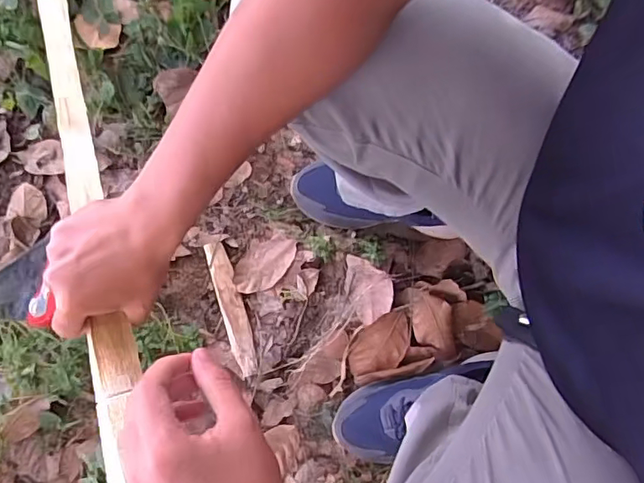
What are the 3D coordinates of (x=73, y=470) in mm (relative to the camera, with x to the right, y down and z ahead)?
(-371, 341, 779)

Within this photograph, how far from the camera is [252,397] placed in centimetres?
78.4

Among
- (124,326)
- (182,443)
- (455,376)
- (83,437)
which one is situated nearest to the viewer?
(182,443)

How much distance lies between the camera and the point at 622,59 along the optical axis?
0.264m

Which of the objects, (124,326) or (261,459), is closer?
(261,459)

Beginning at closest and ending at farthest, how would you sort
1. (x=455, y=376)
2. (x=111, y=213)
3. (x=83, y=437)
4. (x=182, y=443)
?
(x=182, y=443), (x=111, y=213), (x=455, y=376), (x=83, y=437)

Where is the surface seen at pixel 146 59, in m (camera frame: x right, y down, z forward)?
(-0.290, -0.300, 0.863)

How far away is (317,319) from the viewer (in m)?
0.816

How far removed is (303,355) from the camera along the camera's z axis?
2.583 ft

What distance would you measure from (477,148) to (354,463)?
1.745ft

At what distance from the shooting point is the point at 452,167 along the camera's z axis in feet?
1.548

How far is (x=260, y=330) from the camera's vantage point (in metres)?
0.822

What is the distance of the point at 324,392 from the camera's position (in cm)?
79.3

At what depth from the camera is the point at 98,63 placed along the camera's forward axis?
0.856 metres

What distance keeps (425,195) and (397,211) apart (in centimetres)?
19.4

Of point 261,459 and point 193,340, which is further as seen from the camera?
point 193,340

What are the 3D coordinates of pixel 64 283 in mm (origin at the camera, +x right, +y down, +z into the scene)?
(-196, 32, 398)

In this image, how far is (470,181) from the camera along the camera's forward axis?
48.3cm

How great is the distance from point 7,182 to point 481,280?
2.569ft

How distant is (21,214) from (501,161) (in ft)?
2.417

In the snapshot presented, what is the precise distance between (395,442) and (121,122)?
662 millimetres

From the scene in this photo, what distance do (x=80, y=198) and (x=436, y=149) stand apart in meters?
0.372

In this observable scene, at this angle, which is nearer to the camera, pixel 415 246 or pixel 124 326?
pixel 124 326
